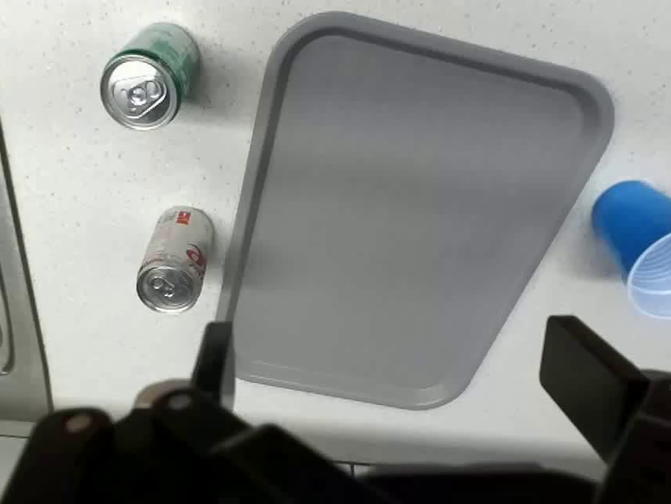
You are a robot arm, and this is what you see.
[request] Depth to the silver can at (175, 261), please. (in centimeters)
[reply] 48.8 cm
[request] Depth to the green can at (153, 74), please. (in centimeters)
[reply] 39.4 cm
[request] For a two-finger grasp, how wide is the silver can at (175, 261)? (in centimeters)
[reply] 5.6 cm
